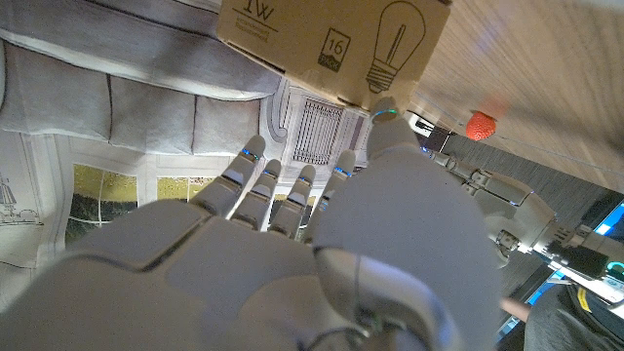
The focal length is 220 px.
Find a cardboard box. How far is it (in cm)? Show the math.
Location: (349, 47)
Endpoints: (246, 55), (430, 55)
Size in pixels = 430 - 246 = 184 px
Actual size ~ 13.3 cm
Distance = focal length * actual size / size in pixels = 220 * 13.3 / 184 = 15.9 cm
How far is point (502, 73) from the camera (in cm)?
21.0
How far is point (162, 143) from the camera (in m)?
0.53
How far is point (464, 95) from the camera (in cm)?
32.8
